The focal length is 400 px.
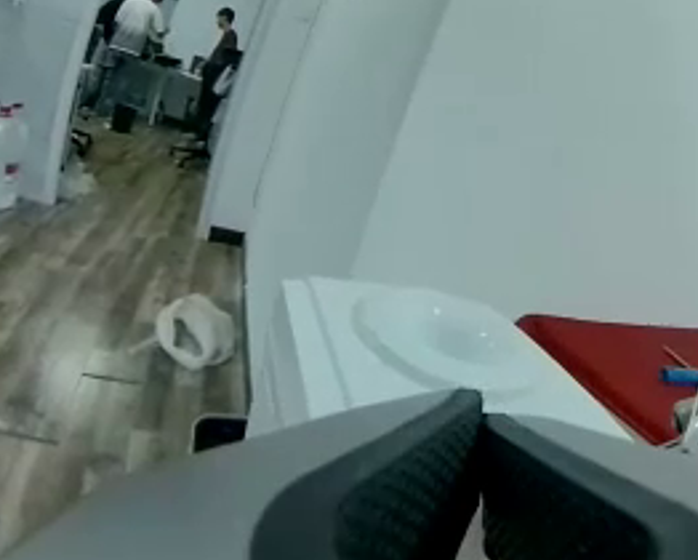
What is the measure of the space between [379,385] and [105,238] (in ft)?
7.530

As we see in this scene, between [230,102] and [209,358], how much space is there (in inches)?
57.72

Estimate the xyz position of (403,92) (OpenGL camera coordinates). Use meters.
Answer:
(0.072, 0.283, -0.566)

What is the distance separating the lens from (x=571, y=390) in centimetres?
34.8

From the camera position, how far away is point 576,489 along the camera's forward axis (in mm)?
63

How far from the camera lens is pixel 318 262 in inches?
32.52

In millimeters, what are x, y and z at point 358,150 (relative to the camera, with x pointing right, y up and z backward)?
(10, 232, -714)

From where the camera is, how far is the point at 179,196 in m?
3.078

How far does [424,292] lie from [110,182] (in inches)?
123.66

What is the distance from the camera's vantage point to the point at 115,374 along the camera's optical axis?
136.7 cm

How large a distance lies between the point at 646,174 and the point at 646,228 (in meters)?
0.147

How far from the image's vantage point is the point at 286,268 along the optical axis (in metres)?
1.138

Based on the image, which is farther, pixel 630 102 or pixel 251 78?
pixel 251 78

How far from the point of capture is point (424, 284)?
68.4cm

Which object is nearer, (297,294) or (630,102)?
(297,294)

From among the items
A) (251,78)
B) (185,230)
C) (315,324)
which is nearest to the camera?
(315,324)

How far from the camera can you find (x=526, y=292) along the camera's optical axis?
0.759m

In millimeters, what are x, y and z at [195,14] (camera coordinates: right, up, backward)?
(-1852, 2791, -3969)

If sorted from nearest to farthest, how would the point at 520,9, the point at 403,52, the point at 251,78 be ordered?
the point at 520,9
the point at 403,52
the point at 251,78

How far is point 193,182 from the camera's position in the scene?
3.490 metres

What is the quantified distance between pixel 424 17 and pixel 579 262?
589 millimetres

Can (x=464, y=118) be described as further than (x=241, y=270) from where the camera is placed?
No

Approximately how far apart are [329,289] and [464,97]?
0.361 meters
